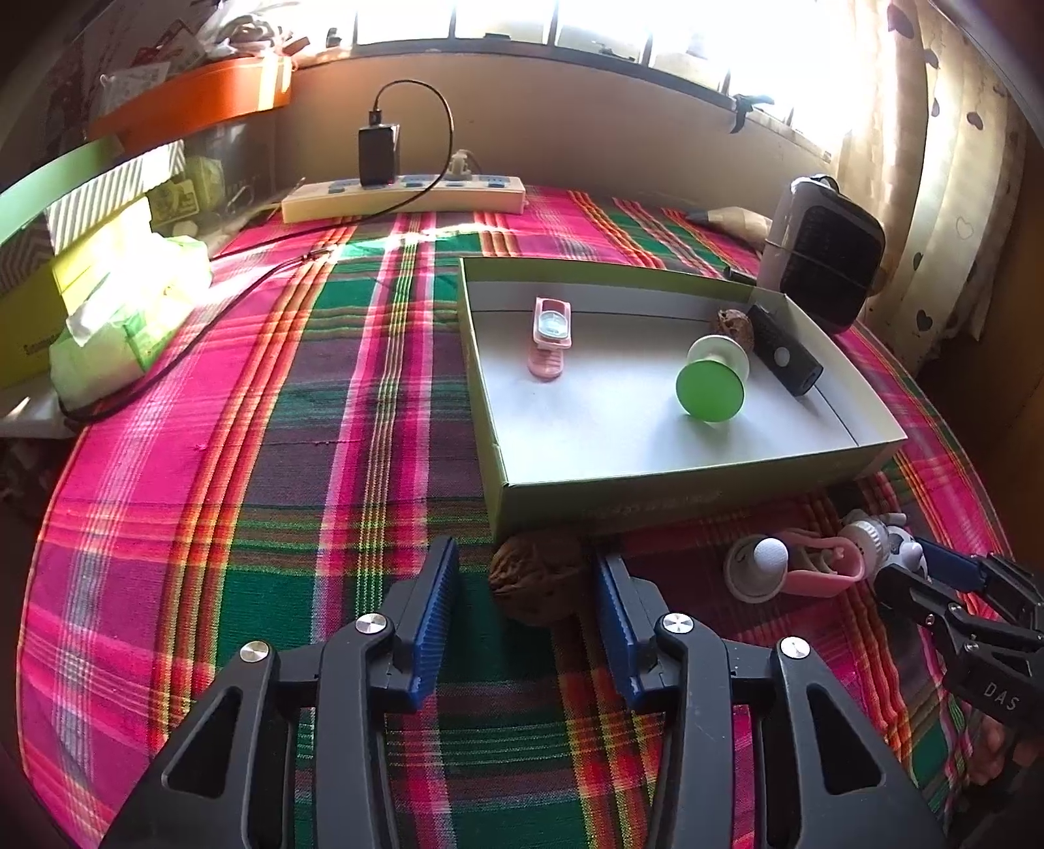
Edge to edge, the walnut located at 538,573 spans 29 mm.
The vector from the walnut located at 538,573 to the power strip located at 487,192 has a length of 364 mm.
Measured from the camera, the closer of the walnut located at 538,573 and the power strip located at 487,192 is the walnut.
